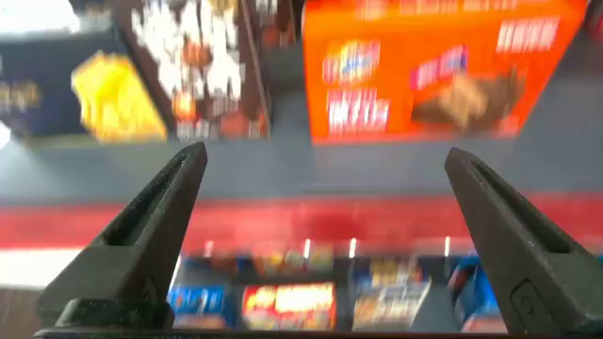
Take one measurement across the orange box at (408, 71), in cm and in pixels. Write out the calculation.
Physical size: about 15.7 cm
Edges: (306, 71), (552, 71)
Size in the image = 552 - 306 = 246 px
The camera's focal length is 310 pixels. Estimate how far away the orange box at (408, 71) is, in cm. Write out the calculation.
Depth = focal length * physical size / size in the image = 310 * 15.7 / 246 = 19.8 cm
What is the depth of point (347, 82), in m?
0.209
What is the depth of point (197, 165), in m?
0.115
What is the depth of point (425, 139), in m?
0.245
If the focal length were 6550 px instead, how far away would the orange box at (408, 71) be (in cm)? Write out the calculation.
Depth = focal length * physical size / size in the image = 6550 * 15.7 / 246 = 418.0 cm
